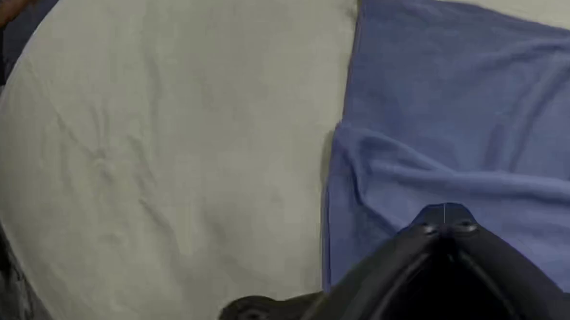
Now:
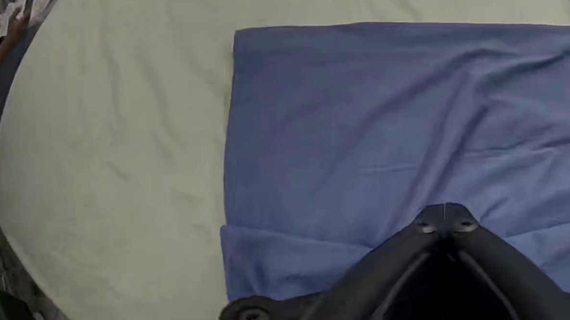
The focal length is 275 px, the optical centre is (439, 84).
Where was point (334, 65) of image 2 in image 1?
[440, 138]
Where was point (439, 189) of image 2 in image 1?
hidden
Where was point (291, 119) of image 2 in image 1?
[391, 200]
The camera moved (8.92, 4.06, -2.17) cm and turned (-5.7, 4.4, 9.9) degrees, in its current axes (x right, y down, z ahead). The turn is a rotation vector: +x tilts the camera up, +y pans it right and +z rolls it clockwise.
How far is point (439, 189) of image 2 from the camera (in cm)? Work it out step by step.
Same point in image 1: hidden, so can't triangulate
Estimated depth ≈ 21.2 cm
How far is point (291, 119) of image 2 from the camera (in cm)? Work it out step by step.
Same point in image 1: (391, 200)
Lens distortion: too large to triangulate
Estimated depth ≈ 21.0 cm
